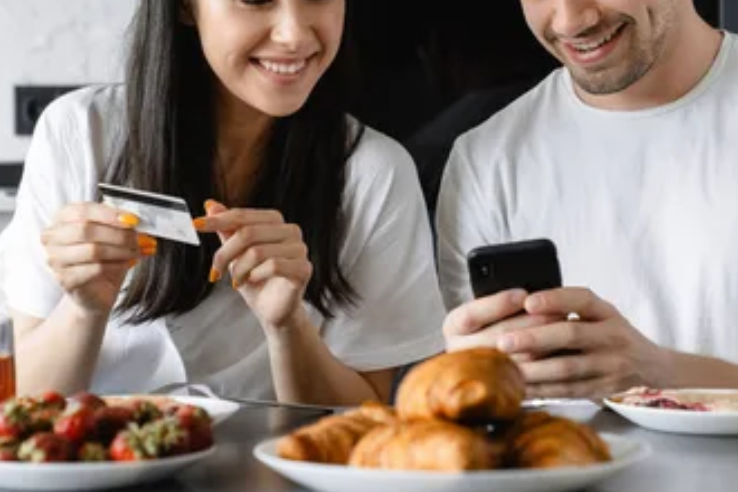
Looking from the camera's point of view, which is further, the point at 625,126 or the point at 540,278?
the point at 625,126

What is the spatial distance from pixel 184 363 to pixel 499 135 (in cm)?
54

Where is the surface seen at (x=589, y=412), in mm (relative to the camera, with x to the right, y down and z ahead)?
(202, 153, 1521)

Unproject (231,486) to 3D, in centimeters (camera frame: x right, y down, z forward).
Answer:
(-10, 17, 116)

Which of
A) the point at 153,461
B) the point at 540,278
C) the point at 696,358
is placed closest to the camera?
the point at 153,461

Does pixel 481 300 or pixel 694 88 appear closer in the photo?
pixel 481 300

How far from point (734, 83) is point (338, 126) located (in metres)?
0.53

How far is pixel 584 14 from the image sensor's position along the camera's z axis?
2.05 m

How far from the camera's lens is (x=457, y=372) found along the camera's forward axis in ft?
3.56

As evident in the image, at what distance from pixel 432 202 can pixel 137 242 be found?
1.30 meters

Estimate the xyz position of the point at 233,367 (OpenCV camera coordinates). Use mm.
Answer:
(-165, 149, 2028)

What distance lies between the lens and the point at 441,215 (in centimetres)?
225

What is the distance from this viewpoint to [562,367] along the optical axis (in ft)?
5.38

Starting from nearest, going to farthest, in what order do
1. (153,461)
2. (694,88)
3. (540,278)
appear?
(153,461) → (540,278) → (694,88)

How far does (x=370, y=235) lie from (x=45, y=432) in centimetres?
102

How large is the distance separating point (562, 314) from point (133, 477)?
1.84 feet

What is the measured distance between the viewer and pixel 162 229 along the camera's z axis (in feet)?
5.03

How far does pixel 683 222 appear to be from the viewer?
2122 mm

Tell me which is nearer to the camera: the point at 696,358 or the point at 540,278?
the point at 540,278

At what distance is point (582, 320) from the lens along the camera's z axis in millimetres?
1625

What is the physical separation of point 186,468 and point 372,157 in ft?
3.30

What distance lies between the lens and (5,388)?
1353 millimetres

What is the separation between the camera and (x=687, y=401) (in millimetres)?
1459
